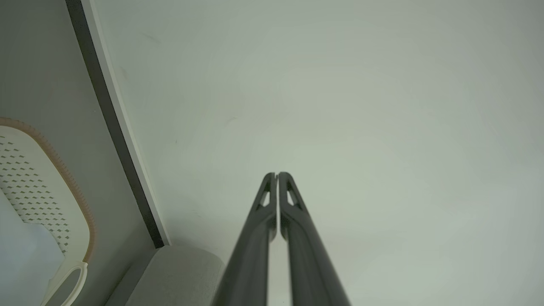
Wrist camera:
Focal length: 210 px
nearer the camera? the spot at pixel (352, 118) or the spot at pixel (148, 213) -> the spot at pixel (352, 118)
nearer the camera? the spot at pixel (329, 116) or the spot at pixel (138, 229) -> the spot at pixel (329, 116)
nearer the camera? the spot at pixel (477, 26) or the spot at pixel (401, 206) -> the spot at pixel (477, 26)
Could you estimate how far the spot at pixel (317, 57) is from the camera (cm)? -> 51.2 centimetres
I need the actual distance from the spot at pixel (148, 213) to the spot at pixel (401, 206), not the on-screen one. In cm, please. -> 91.5 centimetres
